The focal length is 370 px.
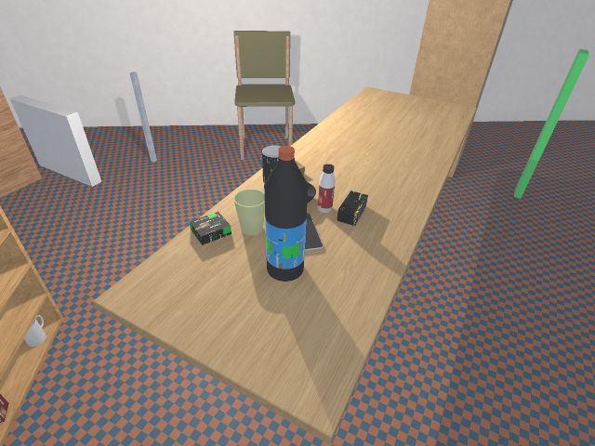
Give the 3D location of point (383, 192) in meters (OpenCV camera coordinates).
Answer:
(0.268, -0.094, 1.160)

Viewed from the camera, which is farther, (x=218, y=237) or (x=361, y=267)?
(x=218, y=237)

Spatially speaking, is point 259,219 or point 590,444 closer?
point 259,219

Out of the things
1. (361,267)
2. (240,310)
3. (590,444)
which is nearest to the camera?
(240,310)

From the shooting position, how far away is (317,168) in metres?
1.268

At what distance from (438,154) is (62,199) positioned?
92.22 inches

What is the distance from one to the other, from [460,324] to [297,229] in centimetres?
133.0

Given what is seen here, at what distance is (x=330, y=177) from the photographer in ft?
3.293

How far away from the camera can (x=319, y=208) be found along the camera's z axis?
42.14 inches

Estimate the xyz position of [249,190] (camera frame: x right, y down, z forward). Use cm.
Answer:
(-12.5, -8.6, 97.1)

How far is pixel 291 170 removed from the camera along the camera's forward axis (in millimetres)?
705

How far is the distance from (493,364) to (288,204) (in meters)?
1.376

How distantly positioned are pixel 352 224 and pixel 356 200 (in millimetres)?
76

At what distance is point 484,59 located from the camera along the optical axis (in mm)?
2310

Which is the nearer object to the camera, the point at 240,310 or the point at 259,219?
the point at 240,310

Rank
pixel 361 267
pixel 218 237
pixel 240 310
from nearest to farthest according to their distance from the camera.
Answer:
pixel 240 310
pixel 361 267
pixel 218 237

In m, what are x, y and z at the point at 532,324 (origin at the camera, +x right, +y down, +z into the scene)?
(1.111, 0.482, 1.763)

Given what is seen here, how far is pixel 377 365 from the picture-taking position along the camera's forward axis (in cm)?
157.4

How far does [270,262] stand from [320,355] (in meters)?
0.234

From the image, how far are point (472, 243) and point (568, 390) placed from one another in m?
0.903

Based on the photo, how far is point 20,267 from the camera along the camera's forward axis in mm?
1457

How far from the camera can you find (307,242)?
953 millimetres

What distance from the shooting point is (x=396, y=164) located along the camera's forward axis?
51.34 inches
